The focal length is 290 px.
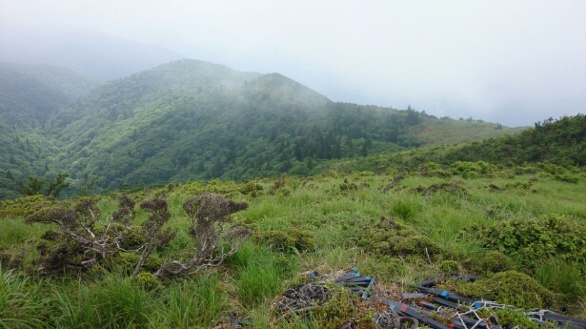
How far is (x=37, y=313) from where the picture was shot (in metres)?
2.24

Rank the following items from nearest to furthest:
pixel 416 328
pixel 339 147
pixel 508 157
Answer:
pixel 416 328 < pixel 508 157 < pixel 339 147

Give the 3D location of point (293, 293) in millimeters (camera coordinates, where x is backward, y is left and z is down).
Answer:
(-2594, 0, 1151)

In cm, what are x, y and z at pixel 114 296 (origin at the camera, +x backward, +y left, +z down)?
(-230, 141, 104)

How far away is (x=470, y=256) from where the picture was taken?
369 centimetres

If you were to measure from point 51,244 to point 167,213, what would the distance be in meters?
2.07

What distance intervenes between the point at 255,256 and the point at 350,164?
38993 mm

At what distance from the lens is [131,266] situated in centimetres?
298

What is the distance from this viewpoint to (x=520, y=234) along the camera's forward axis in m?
3.76

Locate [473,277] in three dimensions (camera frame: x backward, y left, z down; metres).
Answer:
(-3.02, -1.87, 1.17)

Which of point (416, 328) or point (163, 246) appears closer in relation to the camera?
point (416, 328)

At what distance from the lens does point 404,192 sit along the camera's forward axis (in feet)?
26.0

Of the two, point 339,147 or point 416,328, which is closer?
point 416,328

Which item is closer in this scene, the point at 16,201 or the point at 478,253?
the point at 478,253

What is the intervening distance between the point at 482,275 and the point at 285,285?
2.22m

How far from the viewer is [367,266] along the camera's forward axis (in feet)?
10.8

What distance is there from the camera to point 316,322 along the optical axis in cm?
209

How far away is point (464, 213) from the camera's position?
558 cm

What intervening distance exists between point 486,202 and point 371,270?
5396mm

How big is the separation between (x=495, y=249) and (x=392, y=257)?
143 cm

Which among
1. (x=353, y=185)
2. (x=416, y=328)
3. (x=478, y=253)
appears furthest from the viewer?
(x=353, y=185)

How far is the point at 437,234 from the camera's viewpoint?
4289 mm

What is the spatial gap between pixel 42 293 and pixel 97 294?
2.39ft
